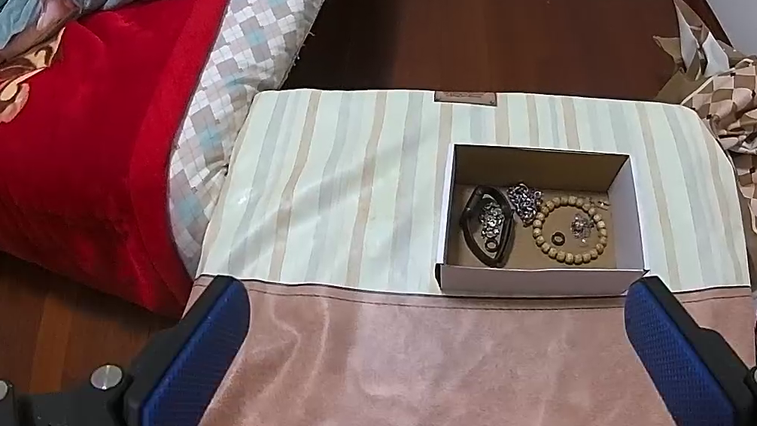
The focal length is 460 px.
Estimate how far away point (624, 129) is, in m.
0.511
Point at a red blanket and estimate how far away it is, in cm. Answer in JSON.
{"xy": [44, 161], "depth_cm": 43.6}
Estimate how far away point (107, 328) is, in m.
0.768
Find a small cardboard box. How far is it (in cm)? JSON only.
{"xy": [557, 171], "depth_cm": 44.0}
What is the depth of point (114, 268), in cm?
51.9
